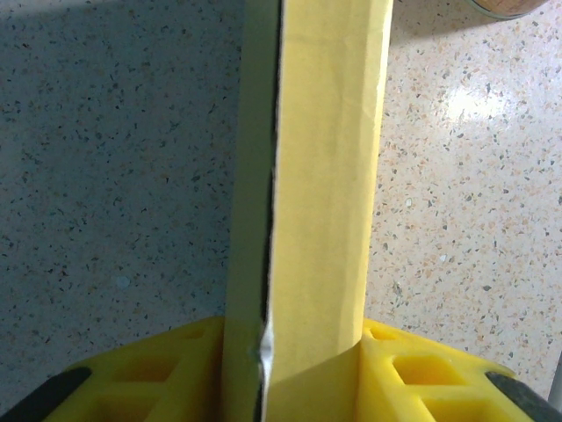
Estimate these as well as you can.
- how far the spot at pixel x=2, y=228 from the spot at pixel x=303, y=171
In cm, please.
- ~20.2cm
- Compute the depth difference, the spot at pixel x=517, y=102 minus the spot at pixel x=303, y=171. In cm, please.
- ~14.6cm
- distance from camera to the thin yellow slab at x=324, y=176? In cm, please.
- ~6.4cm
- how far apart the spot at pixel x=515, y=128 and the thin yellow slab at x=324, y=176
In cm, please.
- ~20.6cm
- When you look at this picture and think about how far things are from the camera, which would you say is nearer, the spot at pixel x=287, y=344 or the spot at pixel x=535, y=360?
- the spot at pixel x=287, y=344
- I'd like the distance from the camera to the spot at pixel x=515, y=128. In cm, please.
- ~21.1cm
